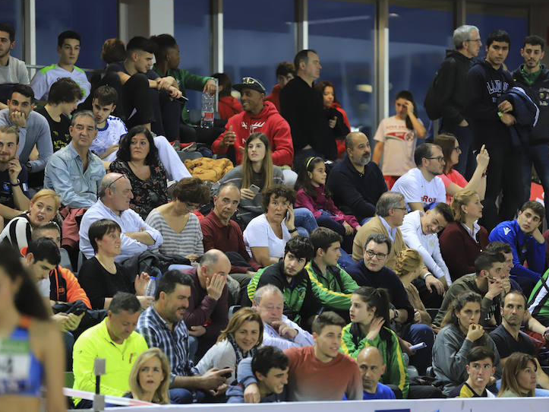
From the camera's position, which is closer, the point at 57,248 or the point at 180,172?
the point at 57,248

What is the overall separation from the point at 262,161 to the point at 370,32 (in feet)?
43.2

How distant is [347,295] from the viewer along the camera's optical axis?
16.6 metres

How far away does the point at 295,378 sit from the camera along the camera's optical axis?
44.7 feet

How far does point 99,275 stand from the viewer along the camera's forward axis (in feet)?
49.4

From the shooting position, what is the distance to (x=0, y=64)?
21.1 metres

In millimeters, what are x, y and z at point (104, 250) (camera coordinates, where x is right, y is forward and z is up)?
(-1153, 15101, -301)

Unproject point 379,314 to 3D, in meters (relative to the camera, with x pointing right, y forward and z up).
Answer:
(0.72, 15.29, -0.74)

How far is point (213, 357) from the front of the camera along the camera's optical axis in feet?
46.1

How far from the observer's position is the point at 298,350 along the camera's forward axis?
45.3 feet

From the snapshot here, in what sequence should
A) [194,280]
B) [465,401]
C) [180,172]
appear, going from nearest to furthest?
[465,401] → [194,280] → [180,172]

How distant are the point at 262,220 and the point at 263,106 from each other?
3.89 metres

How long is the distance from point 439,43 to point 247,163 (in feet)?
47.0

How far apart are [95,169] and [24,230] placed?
253cm

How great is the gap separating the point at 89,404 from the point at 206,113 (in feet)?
35.1

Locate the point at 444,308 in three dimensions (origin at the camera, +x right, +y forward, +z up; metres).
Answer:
(1.34, 17.57, -0.81)

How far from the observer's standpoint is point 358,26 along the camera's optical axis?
32.0 m

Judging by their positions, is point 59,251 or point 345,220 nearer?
point 59,251

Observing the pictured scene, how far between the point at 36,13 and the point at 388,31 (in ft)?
24.5

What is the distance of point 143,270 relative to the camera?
15.7 meters

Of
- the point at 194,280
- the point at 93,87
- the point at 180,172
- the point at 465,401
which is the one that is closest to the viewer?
the point at 465,401

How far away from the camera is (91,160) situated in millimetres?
17970

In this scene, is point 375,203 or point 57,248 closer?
point 57,248
